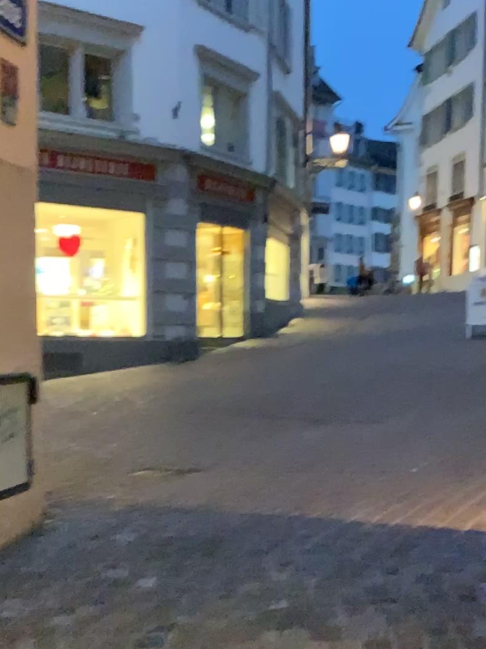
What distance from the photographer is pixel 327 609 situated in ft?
11.1

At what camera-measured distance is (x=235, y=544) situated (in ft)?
14.0

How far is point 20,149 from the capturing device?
15.3 ft

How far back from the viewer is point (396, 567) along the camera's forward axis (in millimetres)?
3867

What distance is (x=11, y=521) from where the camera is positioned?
176 inches

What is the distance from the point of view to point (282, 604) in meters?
3.46

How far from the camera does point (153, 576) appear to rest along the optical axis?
386 centimetres

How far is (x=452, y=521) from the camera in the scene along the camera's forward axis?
4384mm
